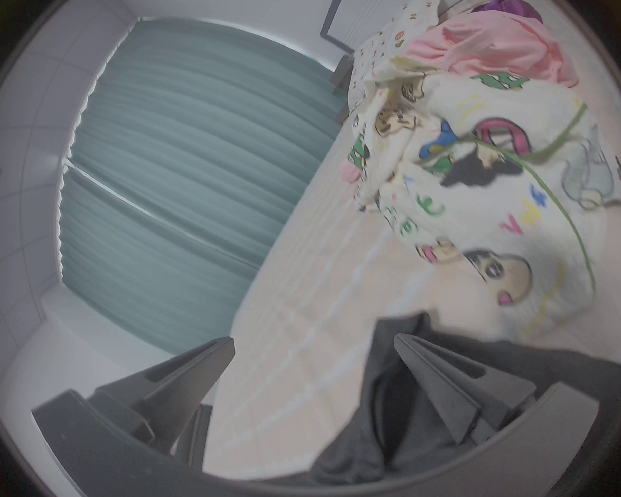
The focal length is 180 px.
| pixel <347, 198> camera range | 35.3 centimeters |
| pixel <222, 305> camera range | 153.3 centimeters |
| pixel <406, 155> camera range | 13.9 centimeters |
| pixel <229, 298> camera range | 152.0 centimeters |
